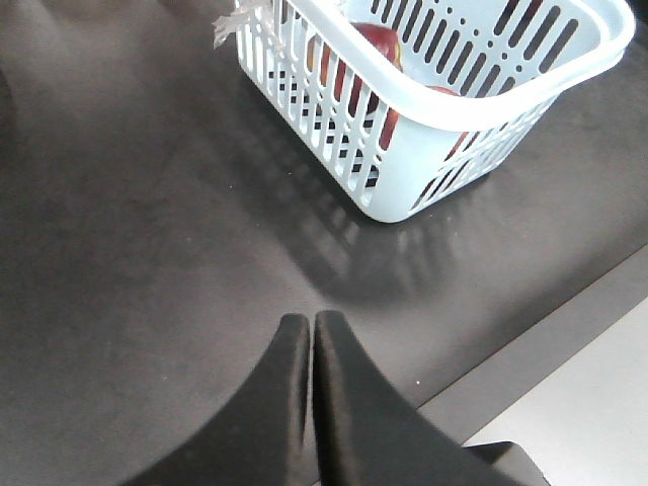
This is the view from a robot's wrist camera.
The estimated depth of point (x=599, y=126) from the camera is 19.3 inches.
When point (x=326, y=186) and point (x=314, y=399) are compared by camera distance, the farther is point (x=326, y=186).
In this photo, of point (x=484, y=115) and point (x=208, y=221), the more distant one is point (x=208, y=221).
